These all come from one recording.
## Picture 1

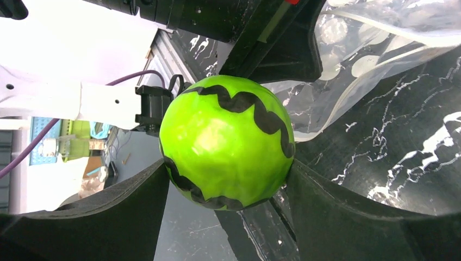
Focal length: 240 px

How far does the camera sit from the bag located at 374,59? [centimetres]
26.2 centimetres
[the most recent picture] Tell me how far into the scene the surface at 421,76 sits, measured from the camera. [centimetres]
24.6 centimetres
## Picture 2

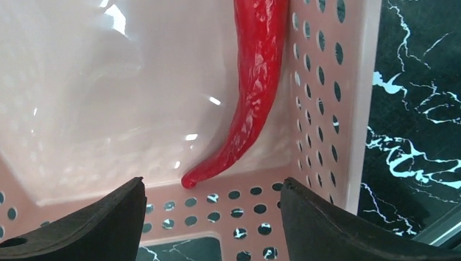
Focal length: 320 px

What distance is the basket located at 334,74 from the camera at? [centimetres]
12.1 centimetres
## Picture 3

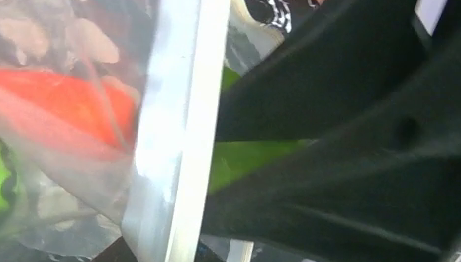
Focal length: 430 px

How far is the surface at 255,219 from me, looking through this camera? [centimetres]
14.6 centimetres
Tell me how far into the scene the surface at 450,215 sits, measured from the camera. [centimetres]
12.5 centimetres
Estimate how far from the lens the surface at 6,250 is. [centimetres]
30.7 centimetres
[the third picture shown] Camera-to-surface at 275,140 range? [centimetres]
19.0 centimetres
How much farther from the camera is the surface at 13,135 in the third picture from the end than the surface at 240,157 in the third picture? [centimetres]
183.2 centimetres
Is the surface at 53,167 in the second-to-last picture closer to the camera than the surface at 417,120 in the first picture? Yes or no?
yes
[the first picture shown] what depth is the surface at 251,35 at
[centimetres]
13.2 centimetres
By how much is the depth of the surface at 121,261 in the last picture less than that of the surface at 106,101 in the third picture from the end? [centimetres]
26.1 centimetres
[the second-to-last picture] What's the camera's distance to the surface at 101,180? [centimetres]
22.0 centimetres
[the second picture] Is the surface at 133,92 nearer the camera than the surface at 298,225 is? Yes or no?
no
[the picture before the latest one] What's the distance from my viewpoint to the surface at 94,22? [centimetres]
16.5 centimetres
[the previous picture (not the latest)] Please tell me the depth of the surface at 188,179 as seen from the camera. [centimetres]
21.7 centimetres
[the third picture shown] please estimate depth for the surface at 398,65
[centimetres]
16.6 centimetres
